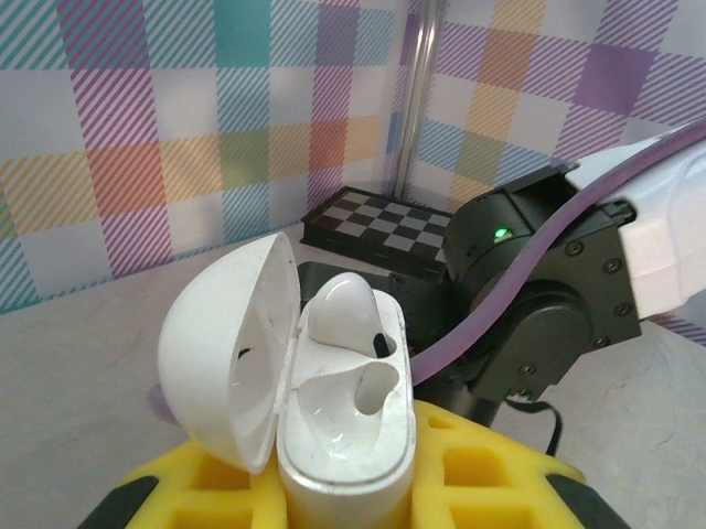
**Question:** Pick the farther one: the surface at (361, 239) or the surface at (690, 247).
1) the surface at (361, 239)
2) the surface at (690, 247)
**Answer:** 1) the surface at (361, 239)

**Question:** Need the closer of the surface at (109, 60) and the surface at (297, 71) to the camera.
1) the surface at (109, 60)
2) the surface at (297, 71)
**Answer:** 1) the surface at (109, 60)

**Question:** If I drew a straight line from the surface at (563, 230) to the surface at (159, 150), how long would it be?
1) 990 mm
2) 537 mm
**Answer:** 2) 537 mm

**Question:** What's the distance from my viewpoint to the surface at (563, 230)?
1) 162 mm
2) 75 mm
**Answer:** 1) 162 mm

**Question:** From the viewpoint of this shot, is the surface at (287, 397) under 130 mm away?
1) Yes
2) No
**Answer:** 1) Yes

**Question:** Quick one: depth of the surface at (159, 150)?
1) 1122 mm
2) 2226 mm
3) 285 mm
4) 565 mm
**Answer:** 4) 565 mm

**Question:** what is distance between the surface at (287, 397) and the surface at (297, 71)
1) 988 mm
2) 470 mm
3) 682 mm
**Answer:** 3) 682 mm

